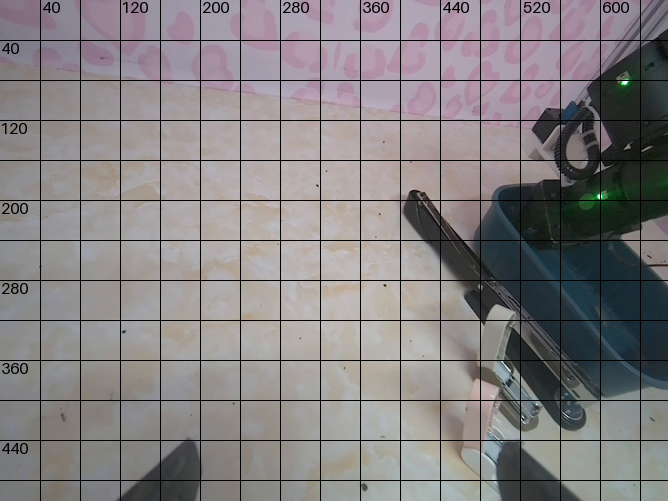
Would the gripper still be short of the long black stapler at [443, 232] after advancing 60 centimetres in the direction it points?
Nope.
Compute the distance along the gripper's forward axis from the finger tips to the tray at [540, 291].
21.6 centimetres.
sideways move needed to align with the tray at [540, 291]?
20.2 centimetres right.
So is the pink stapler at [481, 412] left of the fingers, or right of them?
Right.
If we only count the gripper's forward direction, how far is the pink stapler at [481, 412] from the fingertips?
9.1 centimetres.
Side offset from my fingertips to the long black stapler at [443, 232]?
11.8 centimetres right.
